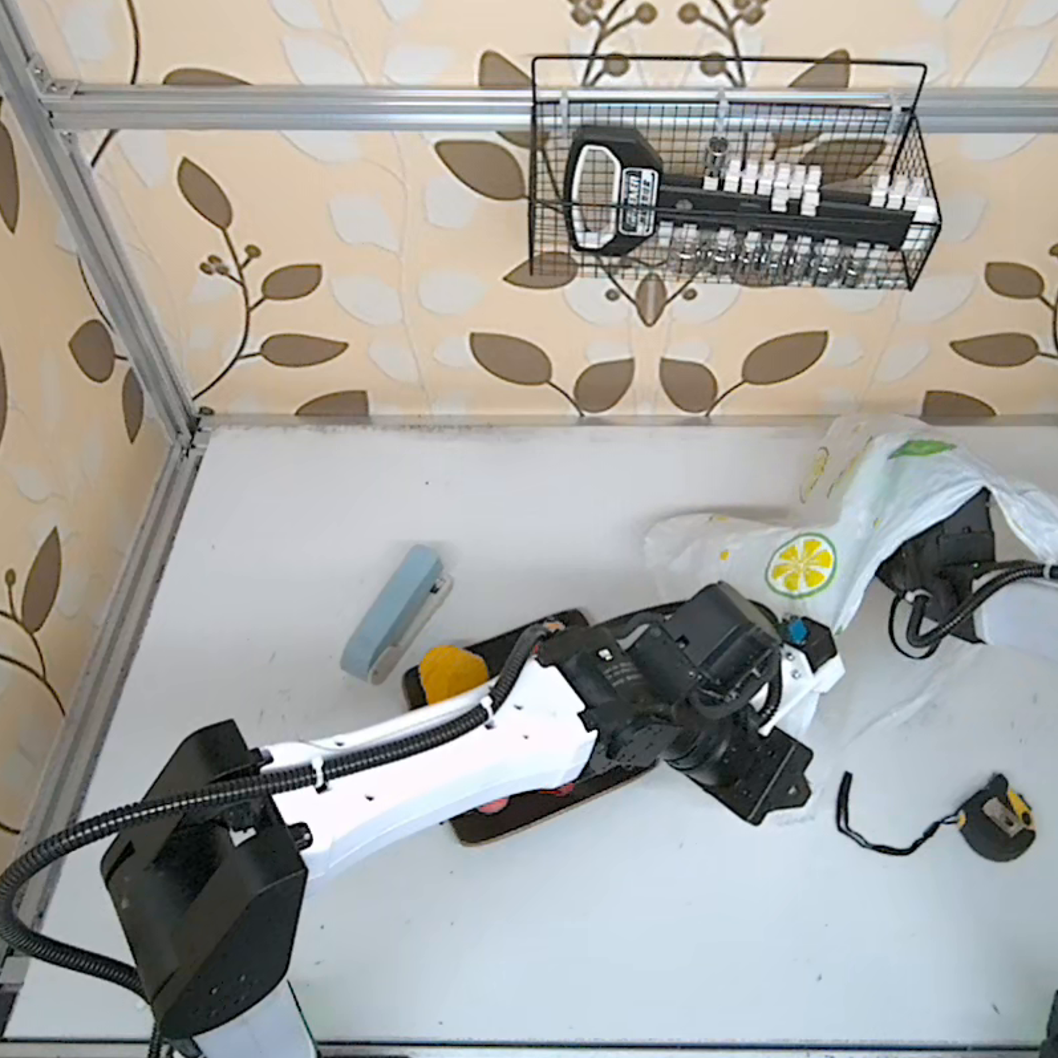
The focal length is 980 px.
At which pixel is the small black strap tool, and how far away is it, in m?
(996, 823), 0.877 m
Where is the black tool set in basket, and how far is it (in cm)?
(766, 214), 83.2 cm
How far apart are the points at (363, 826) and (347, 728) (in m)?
0.060
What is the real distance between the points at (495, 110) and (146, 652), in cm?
65.3
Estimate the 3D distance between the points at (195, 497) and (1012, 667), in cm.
91.4
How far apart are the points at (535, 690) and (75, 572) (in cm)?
70.6
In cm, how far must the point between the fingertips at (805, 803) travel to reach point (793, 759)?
11.1
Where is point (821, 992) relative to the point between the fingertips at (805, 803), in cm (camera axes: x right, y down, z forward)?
2.9, 17.9, 6.8
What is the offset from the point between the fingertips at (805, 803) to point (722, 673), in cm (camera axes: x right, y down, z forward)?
-8.2, -12.1, -12.9
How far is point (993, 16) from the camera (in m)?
0.880
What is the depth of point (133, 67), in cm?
92.7
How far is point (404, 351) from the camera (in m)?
1.184
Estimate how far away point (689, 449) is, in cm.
120.4
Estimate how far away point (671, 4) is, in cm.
87.3
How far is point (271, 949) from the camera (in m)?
0.446
